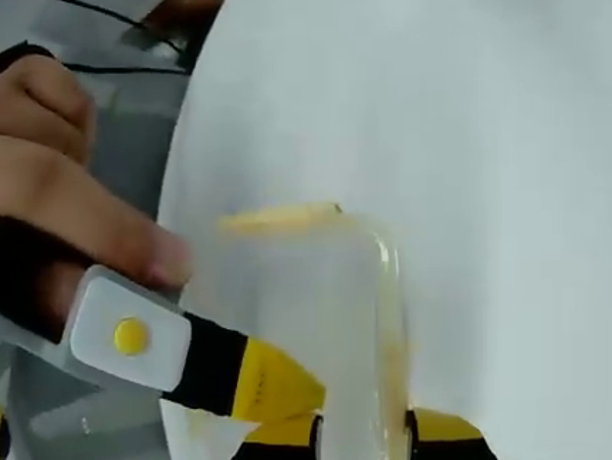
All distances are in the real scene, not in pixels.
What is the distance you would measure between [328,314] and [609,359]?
0.713 feet

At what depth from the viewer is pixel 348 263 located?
198 millimetres

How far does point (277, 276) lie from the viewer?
0.704 ft

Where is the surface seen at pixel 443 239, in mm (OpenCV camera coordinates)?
(88, 5, 180)

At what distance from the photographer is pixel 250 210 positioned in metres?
0.233

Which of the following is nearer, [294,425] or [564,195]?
[294,425]

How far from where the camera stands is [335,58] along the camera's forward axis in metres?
0.239

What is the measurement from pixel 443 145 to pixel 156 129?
29.1 centimetres

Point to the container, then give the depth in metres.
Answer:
(327, 375), 0.188 metres

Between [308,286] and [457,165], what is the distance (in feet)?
0.439

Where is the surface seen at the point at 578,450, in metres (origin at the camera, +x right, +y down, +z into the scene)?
(0.198, 0.162, 0.105)

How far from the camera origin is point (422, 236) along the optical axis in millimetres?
185

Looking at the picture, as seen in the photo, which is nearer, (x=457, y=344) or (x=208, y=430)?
(x=457, y=344)

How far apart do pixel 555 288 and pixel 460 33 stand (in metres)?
0.234

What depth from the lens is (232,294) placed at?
8.87 inches

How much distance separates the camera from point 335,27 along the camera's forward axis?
0.251m

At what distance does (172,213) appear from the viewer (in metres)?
0.264
